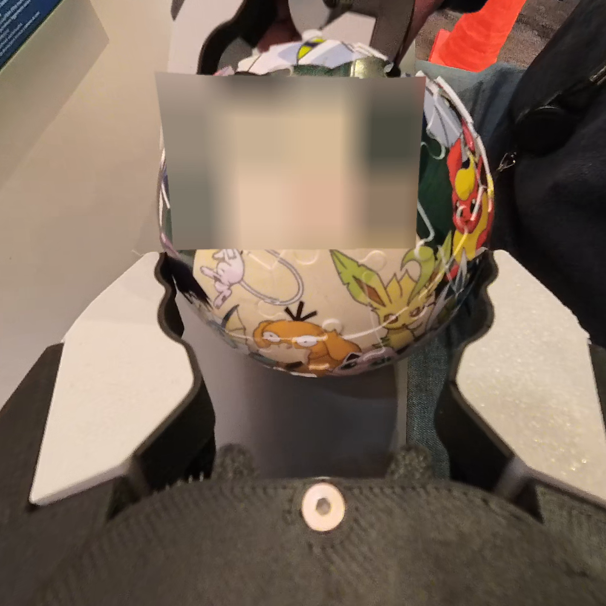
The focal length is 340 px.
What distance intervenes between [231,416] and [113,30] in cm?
28.2

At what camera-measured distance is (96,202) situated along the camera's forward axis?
0.663ft

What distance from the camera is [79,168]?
20.6 centimetres

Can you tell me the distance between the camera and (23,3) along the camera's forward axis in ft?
0.707

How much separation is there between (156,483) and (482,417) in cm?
6.2

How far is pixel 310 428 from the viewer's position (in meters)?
0.184

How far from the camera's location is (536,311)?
0.086 meters

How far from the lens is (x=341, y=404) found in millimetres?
190

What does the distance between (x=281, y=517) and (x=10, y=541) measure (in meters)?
0.039

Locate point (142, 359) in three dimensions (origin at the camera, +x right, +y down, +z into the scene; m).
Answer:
(-0.035, 0.012, 0.081)

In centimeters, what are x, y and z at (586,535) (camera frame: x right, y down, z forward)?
(4.1, 3.3, 5.0)

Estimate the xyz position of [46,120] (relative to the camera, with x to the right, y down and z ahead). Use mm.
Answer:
(-157, -113, 212)

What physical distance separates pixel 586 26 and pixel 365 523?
0.282 metres

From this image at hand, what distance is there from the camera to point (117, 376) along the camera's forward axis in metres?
0.078

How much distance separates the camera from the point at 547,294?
9.1 centimetres

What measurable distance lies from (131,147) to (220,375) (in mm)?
154

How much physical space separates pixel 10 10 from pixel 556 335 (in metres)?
0.335

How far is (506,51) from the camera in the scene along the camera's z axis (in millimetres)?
1414
